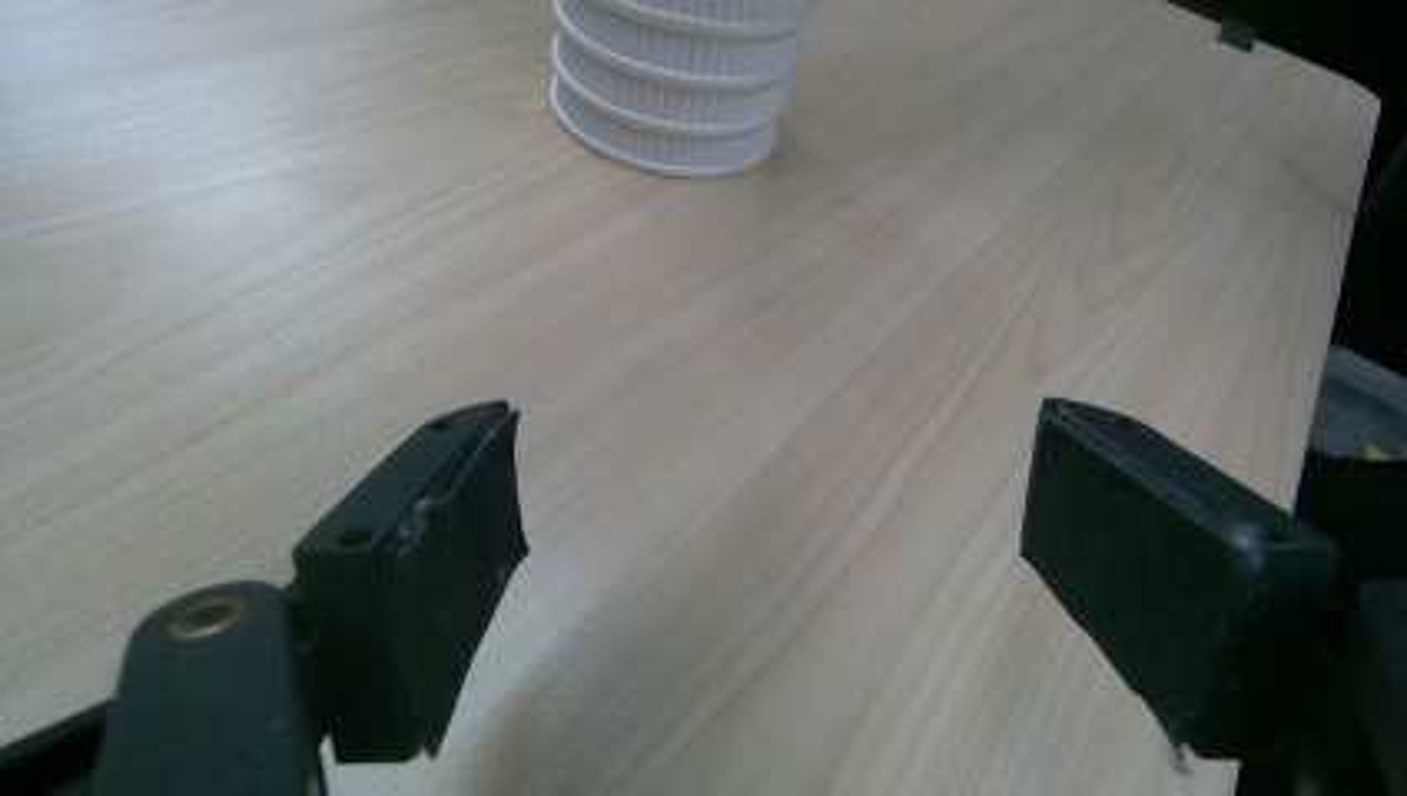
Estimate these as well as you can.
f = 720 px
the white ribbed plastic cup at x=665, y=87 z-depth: 20.4 centimetres.
